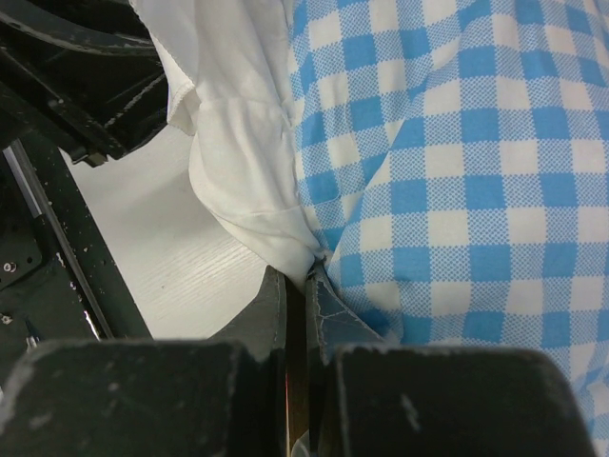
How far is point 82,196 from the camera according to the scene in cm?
39.5

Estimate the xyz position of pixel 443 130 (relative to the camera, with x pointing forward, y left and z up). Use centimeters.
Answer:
(11.3, -4.2, 3.0)

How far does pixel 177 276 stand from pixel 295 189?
0.27m

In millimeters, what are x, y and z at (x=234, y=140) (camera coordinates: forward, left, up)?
(126, 24, 30)

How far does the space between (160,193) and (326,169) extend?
11.72 inches

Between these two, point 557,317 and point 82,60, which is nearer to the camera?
point 557,317

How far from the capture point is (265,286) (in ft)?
0.37

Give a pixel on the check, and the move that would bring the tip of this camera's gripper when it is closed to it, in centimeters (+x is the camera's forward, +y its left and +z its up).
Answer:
(457, 171), offset (-3.9, -4.7, 3.4)

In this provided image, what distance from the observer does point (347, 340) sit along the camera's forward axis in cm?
7.7

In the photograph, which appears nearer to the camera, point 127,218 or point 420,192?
point 420,192

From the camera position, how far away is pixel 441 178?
11.2 cm

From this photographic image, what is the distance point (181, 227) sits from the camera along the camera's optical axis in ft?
1.22

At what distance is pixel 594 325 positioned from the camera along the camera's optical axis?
0.361 feet

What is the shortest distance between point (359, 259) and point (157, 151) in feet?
1.07

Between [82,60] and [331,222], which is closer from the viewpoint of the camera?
[331,222]

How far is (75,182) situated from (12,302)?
0.460 ft

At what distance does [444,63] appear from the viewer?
4.61 inches

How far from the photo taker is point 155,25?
0.348ft
